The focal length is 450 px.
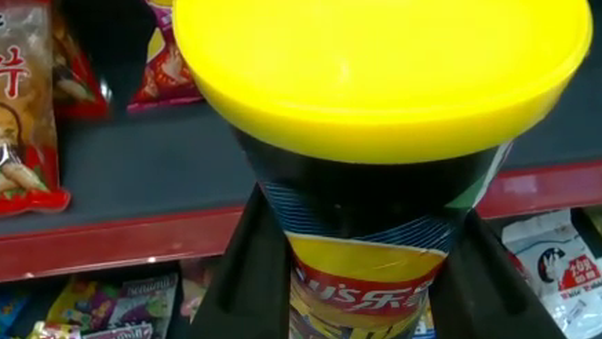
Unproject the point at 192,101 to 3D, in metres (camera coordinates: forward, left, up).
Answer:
(0.507, 0.119, 0.074)

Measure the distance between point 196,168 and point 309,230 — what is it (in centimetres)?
35.3

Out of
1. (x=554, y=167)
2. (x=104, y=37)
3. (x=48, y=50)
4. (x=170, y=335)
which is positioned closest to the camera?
(x=554, y=167)

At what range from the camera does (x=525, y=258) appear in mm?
735

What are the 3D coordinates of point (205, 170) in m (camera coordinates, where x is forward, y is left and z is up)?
(0.413, 0.085, -0.002)

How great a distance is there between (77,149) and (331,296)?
43.8cm

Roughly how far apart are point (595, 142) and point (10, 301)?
3.067ft

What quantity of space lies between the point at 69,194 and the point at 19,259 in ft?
0.214

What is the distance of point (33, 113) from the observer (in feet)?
1.367

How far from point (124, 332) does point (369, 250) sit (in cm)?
74.8

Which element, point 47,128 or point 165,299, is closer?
point 47,128

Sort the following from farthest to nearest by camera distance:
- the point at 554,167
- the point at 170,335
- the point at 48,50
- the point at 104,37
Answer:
the point at 170,335, the point at 104,37, the point at 48,50, the point at 554,167

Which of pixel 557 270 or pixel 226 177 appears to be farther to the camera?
pixel 557 270

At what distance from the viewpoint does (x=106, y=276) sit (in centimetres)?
83.6

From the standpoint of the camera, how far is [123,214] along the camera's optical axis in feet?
1.229

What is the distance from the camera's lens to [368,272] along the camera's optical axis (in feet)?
0.266

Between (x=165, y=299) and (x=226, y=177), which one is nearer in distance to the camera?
(x=226, y=177)

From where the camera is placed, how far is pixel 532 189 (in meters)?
0.376

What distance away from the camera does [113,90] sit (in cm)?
54.0

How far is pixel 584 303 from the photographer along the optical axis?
68.9cm

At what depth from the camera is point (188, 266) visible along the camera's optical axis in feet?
2.726

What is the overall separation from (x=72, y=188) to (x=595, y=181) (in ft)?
1.523

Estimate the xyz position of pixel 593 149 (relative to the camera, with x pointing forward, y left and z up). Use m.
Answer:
(0.384, -0.259, 0.017)
